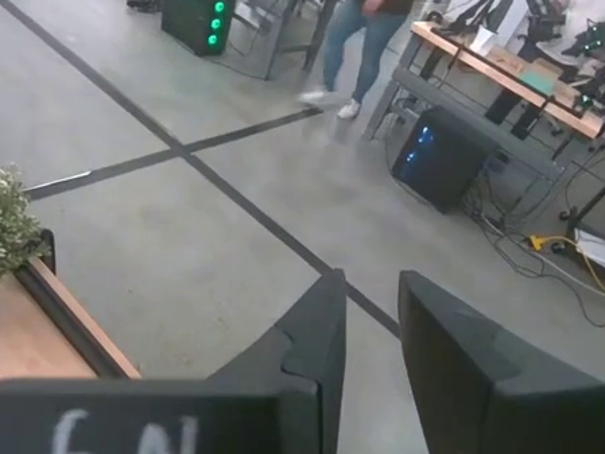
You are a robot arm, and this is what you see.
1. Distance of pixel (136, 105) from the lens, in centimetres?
255.0 cm from the camera.
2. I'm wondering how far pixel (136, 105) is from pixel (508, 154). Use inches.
That's roughly 87.0 in.
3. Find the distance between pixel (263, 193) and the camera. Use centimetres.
Roughly 233.9 cm from the viewpoint.
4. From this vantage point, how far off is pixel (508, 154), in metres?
Maybe 2.564 m.
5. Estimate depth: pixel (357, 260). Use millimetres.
I'd estimate 2182 mm.
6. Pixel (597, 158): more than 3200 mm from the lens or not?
yes
